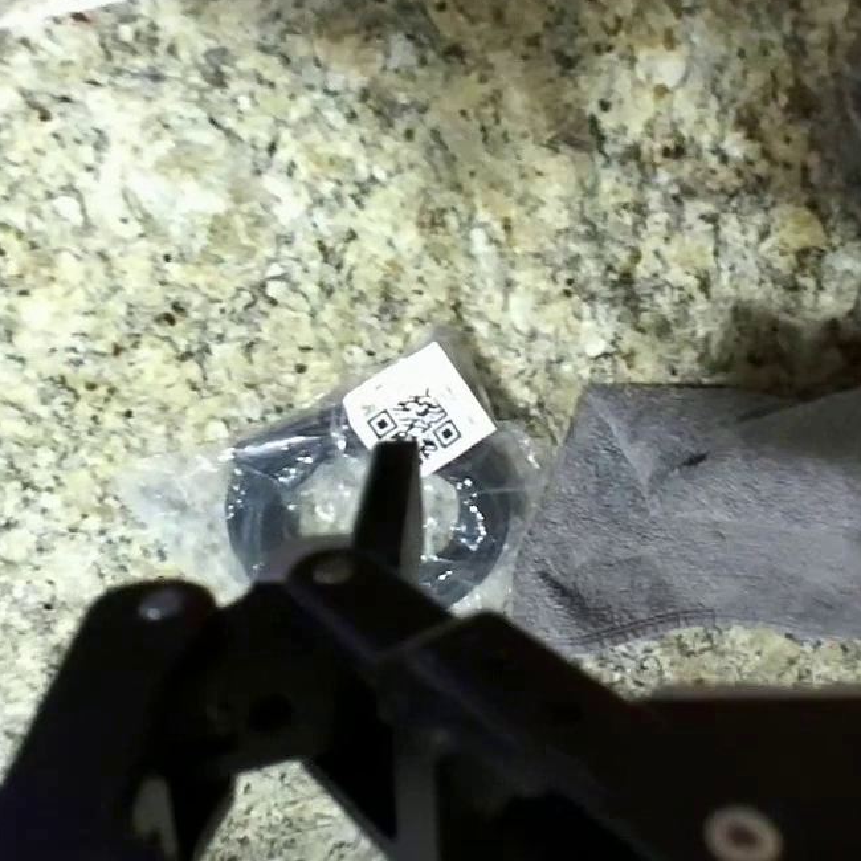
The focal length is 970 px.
<question>Does the QR label surpass 0.03 meters in width?</question>
<answer>yes</answer>
<question>Tell me the distance between the camera and the granite counter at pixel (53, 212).</question>
<answer>0.397 meters.</answer>
<question>Any idea how far the grey towel at pixel (755, 504) is from the QR label at pixel (416, 404)?</question>
<answer>Around 0.146 meters.</answer>
